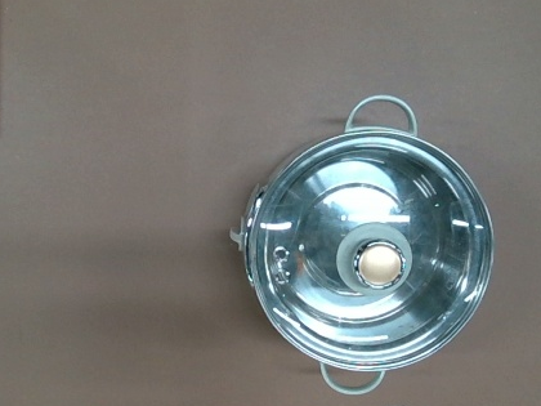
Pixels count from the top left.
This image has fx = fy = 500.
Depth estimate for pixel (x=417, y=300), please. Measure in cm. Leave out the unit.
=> 54.9
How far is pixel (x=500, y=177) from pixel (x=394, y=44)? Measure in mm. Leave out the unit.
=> 207
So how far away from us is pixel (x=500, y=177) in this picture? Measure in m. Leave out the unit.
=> 0.613
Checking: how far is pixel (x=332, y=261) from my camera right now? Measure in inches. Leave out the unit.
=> 21.9
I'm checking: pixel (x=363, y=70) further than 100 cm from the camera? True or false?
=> false
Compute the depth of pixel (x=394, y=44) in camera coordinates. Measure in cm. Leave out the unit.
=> 60.8
